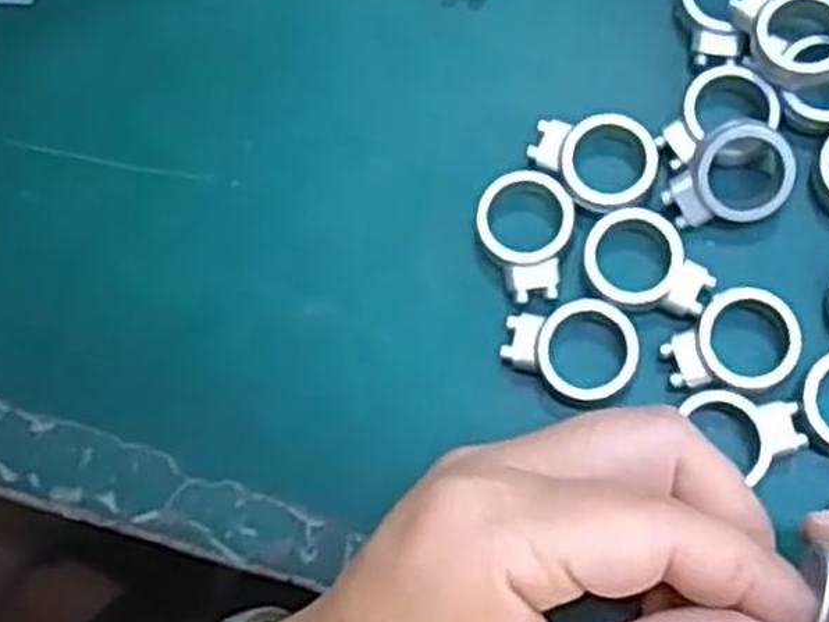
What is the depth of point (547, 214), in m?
0.272
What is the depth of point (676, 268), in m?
0.267
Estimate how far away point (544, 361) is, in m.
0.262
